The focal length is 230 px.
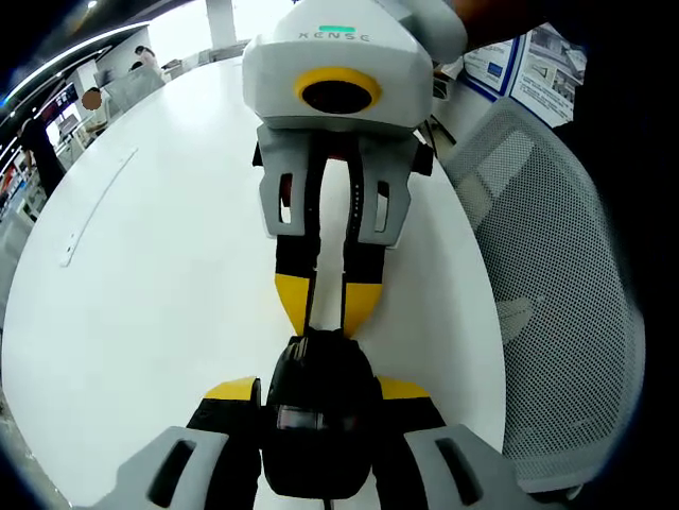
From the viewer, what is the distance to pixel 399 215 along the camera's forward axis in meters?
0.11

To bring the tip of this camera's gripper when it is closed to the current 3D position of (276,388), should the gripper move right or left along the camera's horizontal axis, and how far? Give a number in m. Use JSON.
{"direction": "left", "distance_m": 0.024}

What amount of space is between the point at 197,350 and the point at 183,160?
301 millimetres

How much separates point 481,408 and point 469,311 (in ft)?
0.30

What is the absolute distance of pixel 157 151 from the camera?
31.1cm

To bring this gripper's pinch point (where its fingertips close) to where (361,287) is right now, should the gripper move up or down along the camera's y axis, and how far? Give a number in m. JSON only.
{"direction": "up", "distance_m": 0.048}

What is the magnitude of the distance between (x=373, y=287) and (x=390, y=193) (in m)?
0.06

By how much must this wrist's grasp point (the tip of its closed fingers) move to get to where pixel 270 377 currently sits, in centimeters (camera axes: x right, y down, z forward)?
(-4.5, 2.1, 3.3)

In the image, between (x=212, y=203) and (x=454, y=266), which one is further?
(x=212, y=203)

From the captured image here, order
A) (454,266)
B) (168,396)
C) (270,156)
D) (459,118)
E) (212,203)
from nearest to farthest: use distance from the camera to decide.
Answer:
(270,156)
(168,396)
(454,266)
(212,203)
(459,118)

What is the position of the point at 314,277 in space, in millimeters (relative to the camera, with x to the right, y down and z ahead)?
(-7, 5, 139)

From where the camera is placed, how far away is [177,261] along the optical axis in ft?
0.63

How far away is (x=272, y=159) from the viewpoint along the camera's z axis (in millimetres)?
111

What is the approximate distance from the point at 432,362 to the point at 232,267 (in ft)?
0.62

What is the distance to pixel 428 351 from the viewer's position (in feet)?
0.52

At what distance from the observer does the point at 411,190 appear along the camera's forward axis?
0.782 feet

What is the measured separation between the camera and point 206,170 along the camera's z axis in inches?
10.26

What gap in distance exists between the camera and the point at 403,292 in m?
0.18

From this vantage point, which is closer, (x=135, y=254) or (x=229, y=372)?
(x=229, y=372)

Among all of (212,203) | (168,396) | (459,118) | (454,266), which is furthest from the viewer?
(459,118)

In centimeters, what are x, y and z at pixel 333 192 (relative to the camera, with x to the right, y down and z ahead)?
(0.8, -8.3, 23.2)

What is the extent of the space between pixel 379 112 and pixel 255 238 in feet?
0.55

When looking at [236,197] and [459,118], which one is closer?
[236,197]

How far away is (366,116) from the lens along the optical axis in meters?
0.07

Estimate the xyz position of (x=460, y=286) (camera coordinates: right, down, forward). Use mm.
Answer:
(126, 16, 183)

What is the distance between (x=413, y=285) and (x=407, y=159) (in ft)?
0.37

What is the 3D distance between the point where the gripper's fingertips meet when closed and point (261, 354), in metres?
0.07
